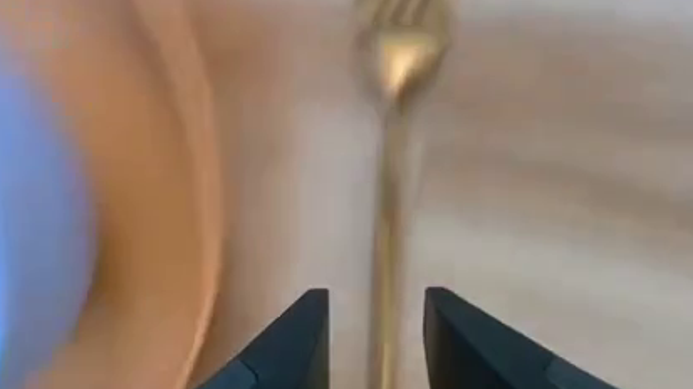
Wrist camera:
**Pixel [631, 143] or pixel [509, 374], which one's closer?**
It's pixel [509, 374].

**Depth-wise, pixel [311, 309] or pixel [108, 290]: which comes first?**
Closer: pixel [311, 309]

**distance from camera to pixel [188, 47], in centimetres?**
I'd say 19.0 cm.

